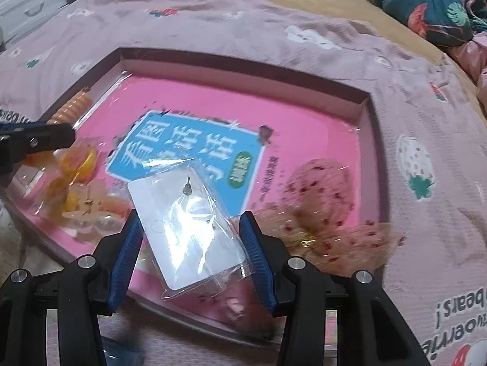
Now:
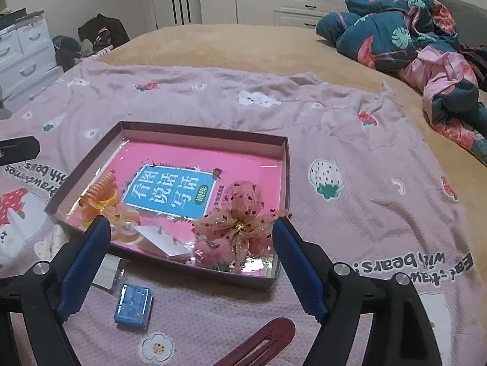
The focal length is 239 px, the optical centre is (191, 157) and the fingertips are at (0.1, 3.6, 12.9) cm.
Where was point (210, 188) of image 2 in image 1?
[254, 160]
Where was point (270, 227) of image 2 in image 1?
[368, 259]
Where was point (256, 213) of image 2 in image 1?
[342, 224]
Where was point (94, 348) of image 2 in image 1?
out of view
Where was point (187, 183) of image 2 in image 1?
[216, 147]
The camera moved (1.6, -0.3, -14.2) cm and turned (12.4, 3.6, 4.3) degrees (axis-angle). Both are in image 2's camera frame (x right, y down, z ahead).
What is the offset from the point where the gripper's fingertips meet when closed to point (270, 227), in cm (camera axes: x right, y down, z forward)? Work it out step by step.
Match in image 1: (368, 259)
Lens distortion: too large to triangulate
Depth ≈ 23.4 cm
Right of the camera ≈ 8.3 cm
Down from the camera ≈ 7.4 cm
From the fingertips = (right, down, depth) − fingertips = (8.3, 7.4, 23.4) − (0.1, 3.6, 12.9) = (8.2, 3.8, 10.5) cm
If I closed now, would that point be between the fingertips? no
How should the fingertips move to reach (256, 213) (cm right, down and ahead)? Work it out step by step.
Match in image 1: (342, 224)
Lens distortion: too large to triangulate
Depth ≈ 25.7 cm
Right of the camera ≈ 7.3 cm
Down from the camera ≈ 6.3 cm
From the fingertips = (right, down, depth) − fingertips = (7.3, 6.3, 25.7) − (0.1, 3.6, 12.9) = (7.2, 2.7, 12.8) cm
If I closed now, would that point be between the fingertips? no
